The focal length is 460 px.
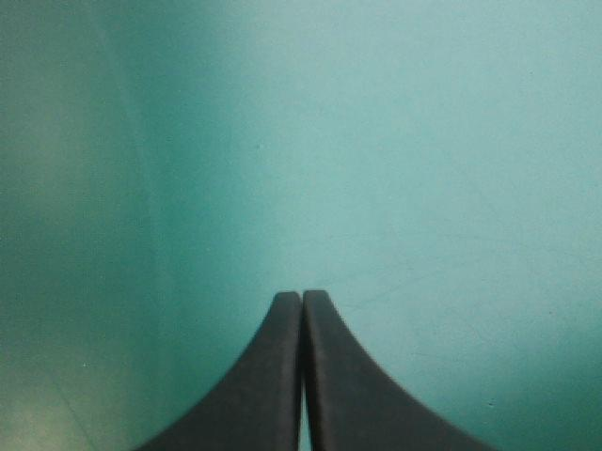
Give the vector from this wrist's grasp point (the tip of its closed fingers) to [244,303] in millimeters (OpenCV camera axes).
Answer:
(-34, 31, 167)

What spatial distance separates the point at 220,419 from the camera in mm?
66

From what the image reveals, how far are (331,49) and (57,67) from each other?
0.191m

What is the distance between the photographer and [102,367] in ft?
0.880

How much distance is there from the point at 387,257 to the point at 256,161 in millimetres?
109

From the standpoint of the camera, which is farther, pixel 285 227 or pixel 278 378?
pixel 285 227

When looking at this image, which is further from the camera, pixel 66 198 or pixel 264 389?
pixel 66 198

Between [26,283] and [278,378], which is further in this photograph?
[26,283]

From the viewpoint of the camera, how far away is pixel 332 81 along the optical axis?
1.118ft

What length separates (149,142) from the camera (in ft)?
1.017

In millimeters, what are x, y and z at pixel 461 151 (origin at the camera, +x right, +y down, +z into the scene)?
(118, -37, 336)

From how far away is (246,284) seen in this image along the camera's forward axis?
291mm

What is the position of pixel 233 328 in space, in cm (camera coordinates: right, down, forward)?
(-3.8, 7.7, 28.2)

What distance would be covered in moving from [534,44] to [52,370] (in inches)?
16.12

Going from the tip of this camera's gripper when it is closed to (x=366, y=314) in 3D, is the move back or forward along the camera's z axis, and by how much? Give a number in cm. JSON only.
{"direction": "forward", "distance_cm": 17.4}

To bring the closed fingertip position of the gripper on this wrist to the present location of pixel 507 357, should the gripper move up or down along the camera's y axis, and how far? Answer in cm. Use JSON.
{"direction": "down", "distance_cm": 6.7}

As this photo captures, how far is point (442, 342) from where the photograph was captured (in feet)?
0.967

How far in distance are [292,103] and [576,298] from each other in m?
0.233

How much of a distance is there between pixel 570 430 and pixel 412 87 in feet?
0.814

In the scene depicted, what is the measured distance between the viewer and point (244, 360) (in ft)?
0.277

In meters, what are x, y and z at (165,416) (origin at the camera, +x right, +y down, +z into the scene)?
(-0.074, 0.121, 0.264)

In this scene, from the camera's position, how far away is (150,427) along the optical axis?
0.859 ft

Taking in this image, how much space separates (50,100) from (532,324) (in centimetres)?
34.9

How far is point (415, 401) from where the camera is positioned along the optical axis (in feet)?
0.231

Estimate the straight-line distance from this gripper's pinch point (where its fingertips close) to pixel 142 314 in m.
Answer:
0.188
